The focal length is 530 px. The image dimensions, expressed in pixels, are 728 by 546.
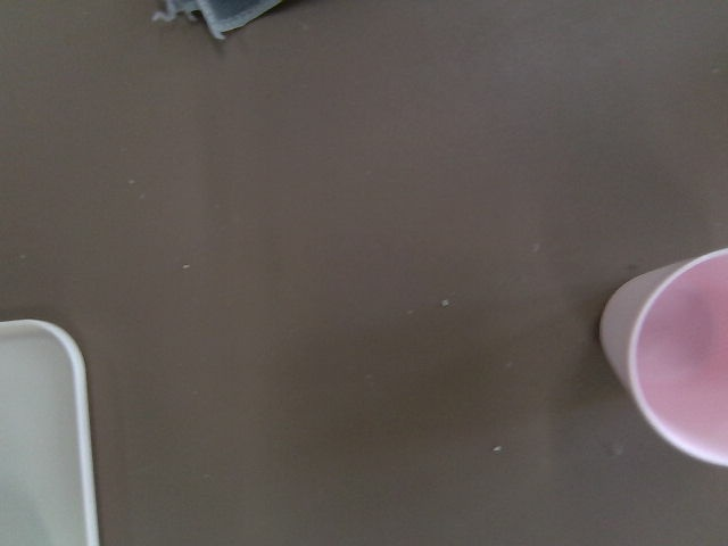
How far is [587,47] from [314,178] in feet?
0.514

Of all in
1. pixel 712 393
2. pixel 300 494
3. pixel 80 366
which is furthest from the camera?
pixel 80 366

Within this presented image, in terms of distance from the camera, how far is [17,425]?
0.335 m

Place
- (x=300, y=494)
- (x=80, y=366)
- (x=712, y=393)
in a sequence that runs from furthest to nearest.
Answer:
(x=80, y=366)
(x=300, y=494)
(x=712, y=393)

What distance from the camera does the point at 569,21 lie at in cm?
26.8

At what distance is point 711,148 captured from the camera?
25.7cm

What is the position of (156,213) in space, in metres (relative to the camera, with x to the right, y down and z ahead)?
(-0.125, -0.035, 0.315)

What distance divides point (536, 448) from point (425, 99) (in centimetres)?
19.4

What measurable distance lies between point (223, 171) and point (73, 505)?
0.752 ft

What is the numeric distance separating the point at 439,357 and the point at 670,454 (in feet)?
0.404

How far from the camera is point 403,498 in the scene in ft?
0.946

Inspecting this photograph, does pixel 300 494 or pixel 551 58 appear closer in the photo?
pixel 551 58

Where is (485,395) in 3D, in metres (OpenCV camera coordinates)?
(0.063, 0.066, 0.279)

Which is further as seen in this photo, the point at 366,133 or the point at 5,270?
the point at 5,270

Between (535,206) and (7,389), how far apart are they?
0.341m

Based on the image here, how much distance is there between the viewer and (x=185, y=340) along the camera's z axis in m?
0.313

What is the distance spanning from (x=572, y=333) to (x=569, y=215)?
0.061 meters

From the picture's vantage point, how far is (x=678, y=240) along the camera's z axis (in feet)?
0.853

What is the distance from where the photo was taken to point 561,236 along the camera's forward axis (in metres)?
0.270

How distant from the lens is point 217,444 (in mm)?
310

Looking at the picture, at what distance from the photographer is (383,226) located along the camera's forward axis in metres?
0.288

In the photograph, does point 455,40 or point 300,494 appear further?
point 300,494

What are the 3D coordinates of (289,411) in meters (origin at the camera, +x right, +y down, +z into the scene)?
(-0.043, 0.080, 0.301)
